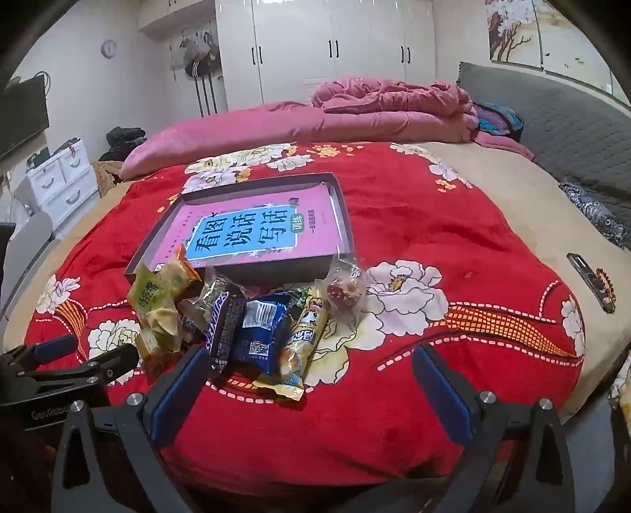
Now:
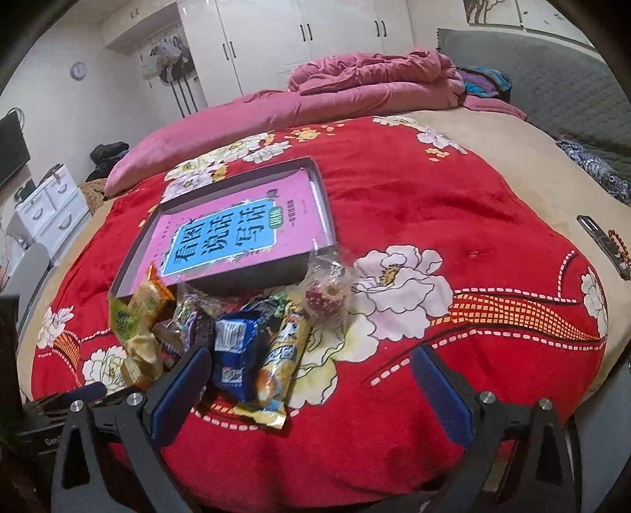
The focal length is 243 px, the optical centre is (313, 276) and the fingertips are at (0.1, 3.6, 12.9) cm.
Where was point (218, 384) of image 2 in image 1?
[243, 358]
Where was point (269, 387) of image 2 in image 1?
[291, 363]
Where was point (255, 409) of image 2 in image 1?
[275, 383]
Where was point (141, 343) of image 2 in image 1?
[165, 316]
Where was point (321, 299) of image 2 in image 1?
[342, 293]
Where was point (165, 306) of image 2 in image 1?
[191, 285]
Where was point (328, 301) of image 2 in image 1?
[347, 296]
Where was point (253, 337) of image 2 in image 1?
[282, 319]
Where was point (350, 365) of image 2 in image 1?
[360, 352]
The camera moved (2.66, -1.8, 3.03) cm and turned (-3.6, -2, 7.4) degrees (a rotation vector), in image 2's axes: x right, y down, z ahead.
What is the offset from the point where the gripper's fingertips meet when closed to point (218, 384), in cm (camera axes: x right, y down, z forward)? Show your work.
Same point in image 1: (243, 358)
Lens distortion: too large to triangulate
Depth by eye: about 15.1 cm
Right of the camera: about -6.7 cm
Down from the camera: about 7.7 cm
From the fingertips = (right, down, depth) - fingertips = (-6.7, 7.7, 15.1) - (0.1, 3.6, 12.9) = (-6.8, 4.1, 2.2) cm
Between the fingers? no
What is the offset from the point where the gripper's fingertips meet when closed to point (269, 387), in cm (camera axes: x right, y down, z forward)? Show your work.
Same point in image 1: (291, 363)
Lens distortion: too large to triangulate
Depth by eye: about 14.7 cm
Right of the camera: about -2.9 cm
Down from the camera: about 7.4 cm
From the fingertips = (right, down, depth) - fingertips = (-2.9, 7.4, 14.7) - (0.1, 3.6, 12.9) = (-3.0, 3.8, 1.8) cm
Between the fingers? no
